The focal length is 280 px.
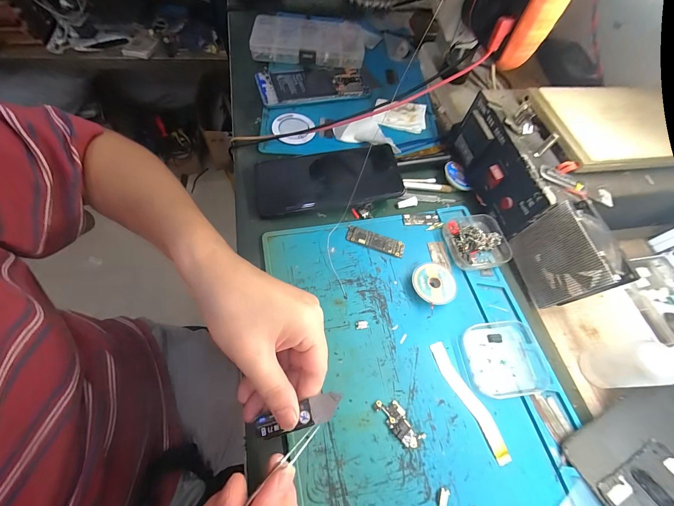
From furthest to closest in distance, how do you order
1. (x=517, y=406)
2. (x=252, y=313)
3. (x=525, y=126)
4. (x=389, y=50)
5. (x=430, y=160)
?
(x=389, y=50) > (x=430, y=160) > (x=525, y=126) > (x=517, y=406) > (x=252, y=313)

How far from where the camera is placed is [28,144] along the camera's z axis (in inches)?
8.66

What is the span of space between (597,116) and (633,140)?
0.043 meters

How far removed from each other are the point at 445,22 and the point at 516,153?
0.203m

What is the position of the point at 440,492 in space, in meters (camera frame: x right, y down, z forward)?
(0.079, 0.182, 0.216)

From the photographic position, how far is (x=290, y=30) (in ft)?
1.412

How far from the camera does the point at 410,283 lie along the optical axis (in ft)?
0.974

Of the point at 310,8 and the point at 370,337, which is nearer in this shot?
the point at 370,337

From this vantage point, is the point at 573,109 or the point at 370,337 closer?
the point at 370,337

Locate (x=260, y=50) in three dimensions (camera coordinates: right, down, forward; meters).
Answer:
(-0.116, -0.306, 0.431)

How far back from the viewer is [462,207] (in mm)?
348

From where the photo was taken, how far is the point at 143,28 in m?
0.779

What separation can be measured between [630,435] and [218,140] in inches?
51.10

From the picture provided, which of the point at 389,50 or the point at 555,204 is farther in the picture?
the point at 389,50

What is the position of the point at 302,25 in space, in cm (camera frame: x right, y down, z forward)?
(-5.4, -35.1, 43.9)

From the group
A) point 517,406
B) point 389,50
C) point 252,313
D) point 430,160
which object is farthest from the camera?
point 389,50

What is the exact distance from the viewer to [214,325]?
19.2 cm

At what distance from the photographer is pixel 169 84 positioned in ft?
4.168

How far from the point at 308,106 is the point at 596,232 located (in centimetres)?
36.6

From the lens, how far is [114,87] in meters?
1.189

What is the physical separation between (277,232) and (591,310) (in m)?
0.352

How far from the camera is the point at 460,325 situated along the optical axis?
11.07 inches

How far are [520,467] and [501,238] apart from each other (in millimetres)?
208
